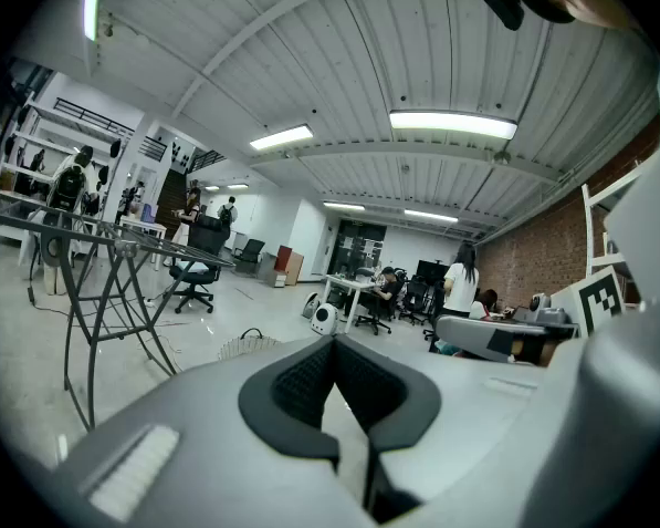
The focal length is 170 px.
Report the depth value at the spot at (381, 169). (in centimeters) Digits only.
281.6
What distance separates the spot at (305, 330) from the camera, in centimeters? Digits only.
220.2
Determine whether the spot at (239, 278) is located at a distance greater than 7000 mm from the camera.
no
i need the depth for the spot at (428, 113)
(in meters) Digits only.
1.033
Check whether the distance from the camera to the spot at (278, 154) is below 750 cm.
yes
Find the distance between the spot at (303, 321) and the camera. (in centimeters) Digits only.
247.0
